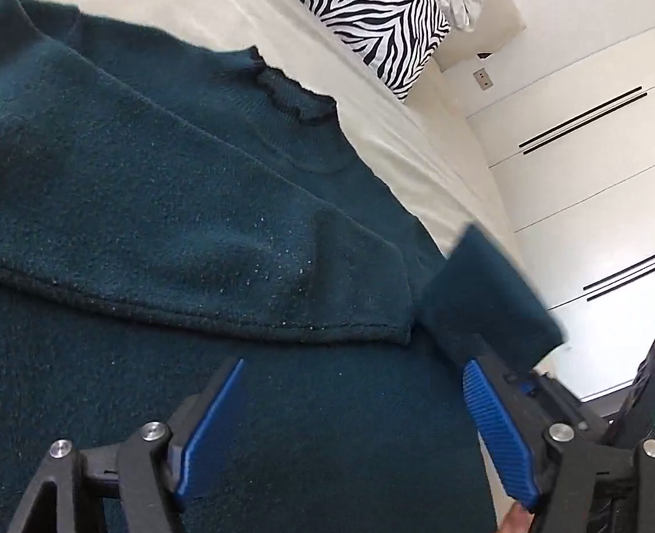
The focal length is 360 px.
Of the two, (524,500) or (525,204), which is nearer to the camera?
(524,500)

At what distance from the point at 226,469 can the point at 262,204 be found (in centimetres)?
16.4

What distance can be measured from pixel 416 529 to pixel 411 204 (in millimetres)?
386

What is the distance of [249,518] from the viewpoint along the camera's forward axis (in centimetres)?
13.6

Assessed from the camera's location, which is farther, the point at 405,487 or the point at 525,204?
the point at 525,204

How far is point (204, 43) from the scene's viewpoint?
248 millimetres

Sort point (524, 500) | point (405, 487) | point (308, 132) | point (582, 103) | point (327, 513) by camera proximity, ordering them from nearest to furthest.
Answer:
point (524, 500)
point (327, 513)
point (405, 487)
point (308, 132)
point (582, 103)

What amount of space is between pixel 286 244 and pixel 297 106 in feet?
0.466

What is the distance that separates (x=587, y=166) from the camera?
5.244ft

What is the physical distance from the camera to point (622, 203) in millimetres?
1414

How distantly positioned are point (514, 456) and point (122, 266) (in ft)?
0.537

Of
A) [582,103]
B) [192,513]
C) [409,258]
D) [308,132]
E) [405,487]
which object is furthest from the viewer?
[582,103]

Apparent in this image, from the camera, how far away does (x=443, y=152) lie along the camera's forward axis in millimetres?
753

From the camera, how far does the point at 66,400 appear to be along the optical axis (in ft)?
0.332

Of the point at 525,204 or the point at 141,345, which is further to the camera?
the point at 525,204

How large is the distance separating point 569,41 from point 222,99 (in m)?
2.562

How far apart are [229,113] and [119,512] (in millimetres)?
249

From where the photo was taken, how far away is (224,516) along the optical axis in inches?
5.03

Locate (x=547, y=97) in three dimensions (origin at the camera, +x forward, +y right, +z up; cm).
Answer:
(185.7, 145.9, 115.1)

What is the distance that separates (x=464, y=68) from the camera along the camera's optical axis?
6.319ft

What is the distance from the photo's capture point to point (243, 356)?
17.9 centimetres

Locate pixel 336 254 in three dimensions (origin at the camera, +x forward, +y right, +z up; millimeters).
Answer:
(276, 7, 9)

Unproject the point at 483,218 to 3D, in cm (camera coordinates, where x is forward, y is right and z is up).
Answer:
(79.0, 37.3, 11.7)
